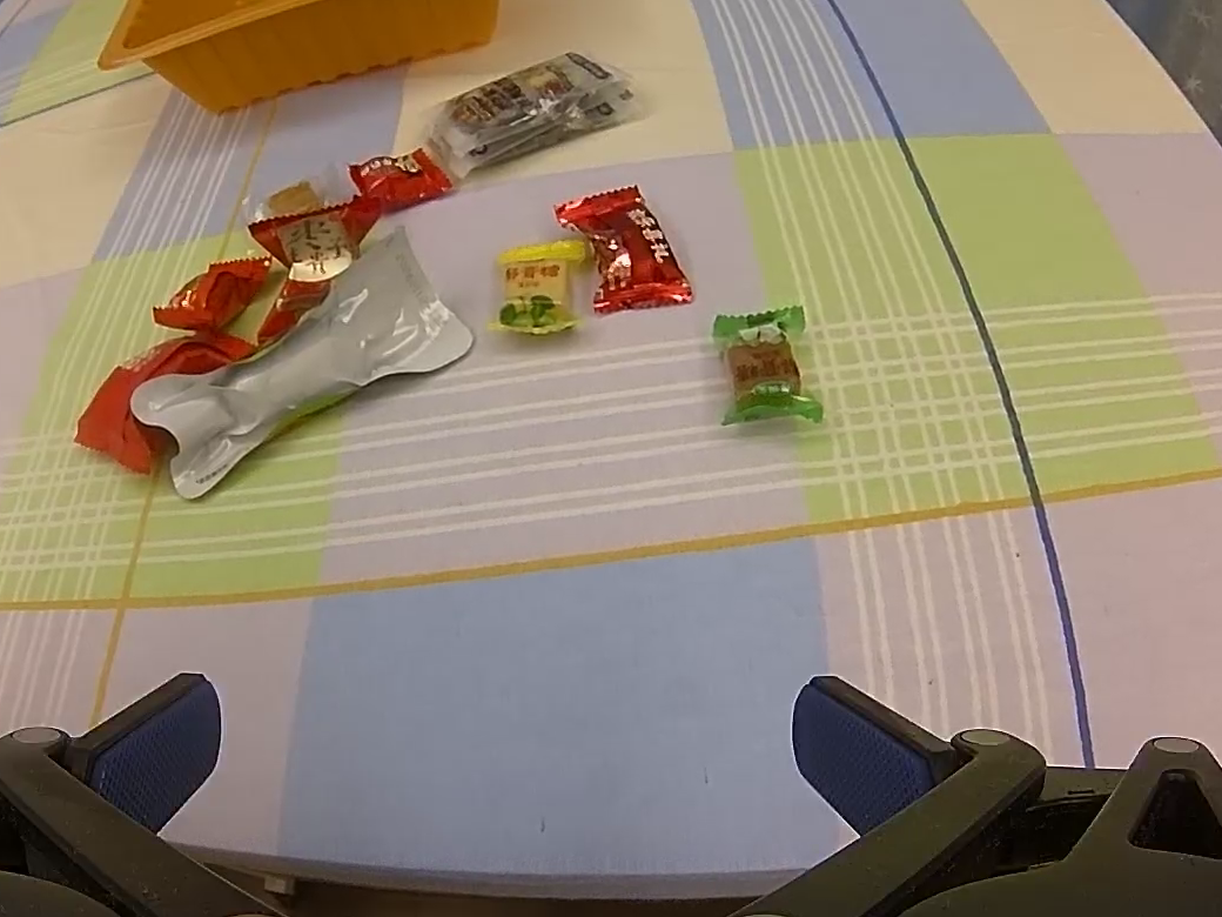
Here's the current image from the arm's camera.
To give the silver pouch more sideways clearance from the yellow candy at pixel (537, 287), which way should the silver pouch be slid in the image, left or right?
left
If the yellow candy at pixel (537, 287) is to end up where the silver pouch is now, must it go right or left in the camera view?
left
